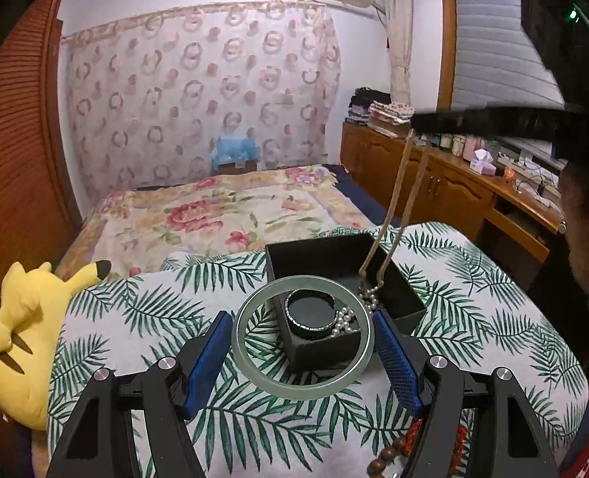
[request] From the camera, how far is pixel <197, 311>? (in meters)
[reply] 0.255 meters or so.
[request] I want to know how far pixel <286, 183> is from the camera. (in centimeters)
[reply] Estimated at 131.3 centimeters.
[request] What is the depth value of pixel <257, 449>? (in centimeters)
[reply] Around 14.0 centimeters.
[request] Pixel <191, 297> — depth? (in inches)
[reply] 10.7 inches from the camera.
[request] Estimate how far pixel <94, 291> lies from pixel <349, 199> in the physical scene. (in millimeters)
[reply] I'd say 1108 millimeters.
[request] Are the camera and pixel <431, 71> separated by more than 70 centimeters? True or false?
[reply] True.
